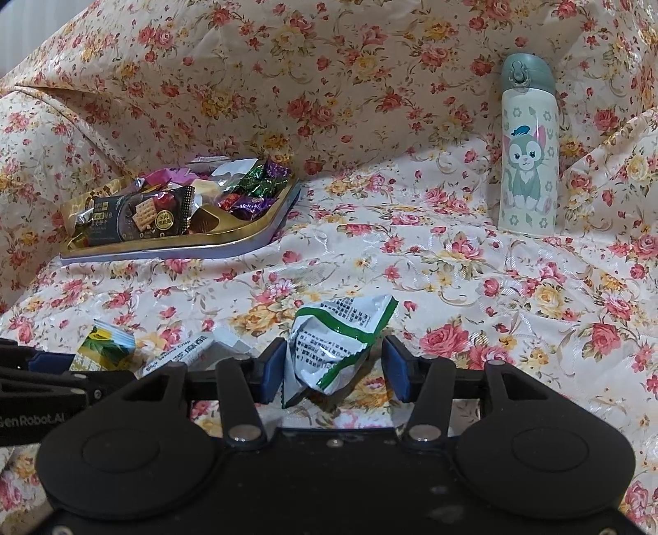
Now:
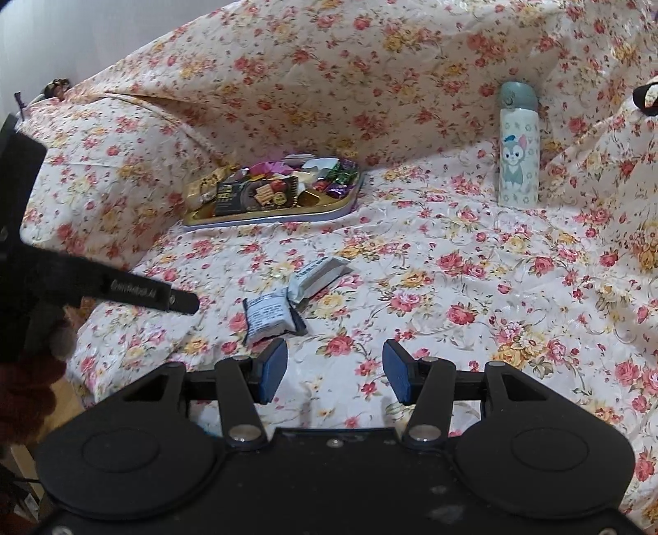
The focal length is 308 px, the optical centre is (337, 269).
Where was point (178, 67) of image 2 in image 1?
[81, 48]
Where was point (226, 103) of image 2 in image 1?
[126, 90]
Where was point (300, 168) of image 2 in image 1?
[209, 175]
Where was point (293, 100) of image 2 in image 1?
[205, 80]
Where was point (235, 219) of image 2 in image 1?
[110, 251]
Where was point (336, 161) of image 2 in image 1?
[254, 162]
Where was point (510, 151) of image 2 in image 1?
[521, 150]
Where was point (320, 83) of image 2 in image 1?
[242, 53]
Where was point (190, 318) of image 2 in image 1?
hidden
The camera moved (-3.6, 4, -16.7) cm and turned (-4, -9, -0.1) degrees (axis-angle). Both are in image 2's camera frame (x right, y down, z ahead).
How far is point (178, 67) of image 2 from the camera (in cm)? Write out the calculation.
Same point in image 1: (81, 48)
Lens distortion: too large to triangulate
Depth by eye ≈ 44.0 cm
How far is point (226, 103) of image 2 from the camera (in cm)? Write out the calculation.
Same point in image 1: (126, 90)
Lens distortion: too large to triangulate
Depth by eye ≈ 48.5 cm
